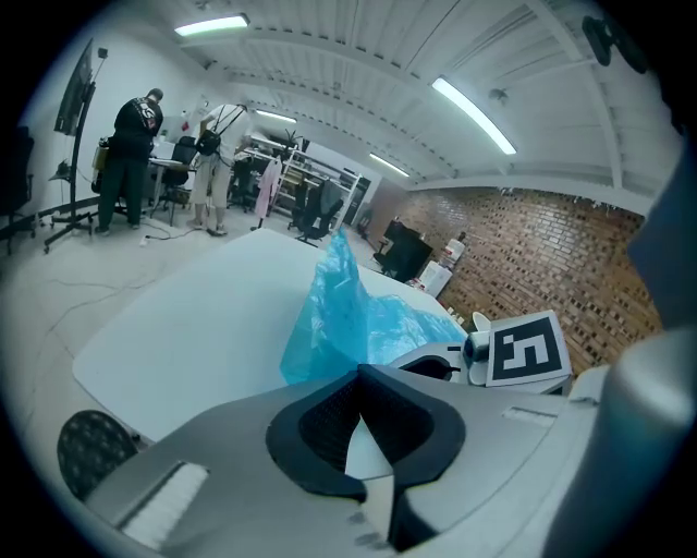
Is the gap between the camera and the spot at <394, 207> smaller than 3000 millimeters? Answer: No
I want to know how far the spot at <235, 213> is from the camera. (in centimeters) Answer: Estimated at 279.8 centimeters.
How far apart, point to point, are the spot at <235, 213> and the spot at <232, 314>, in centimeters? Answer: Just about 367.0 centimeters.
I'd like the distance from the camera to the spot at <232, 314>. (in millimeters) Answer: About 202 millimeters.
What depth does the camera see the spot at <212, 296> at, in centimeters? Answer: Roughly 20.3 centimeters from the viewpoint.
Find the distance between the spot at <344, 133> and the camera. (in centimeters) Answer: Estimated at 351.4 centimeters.
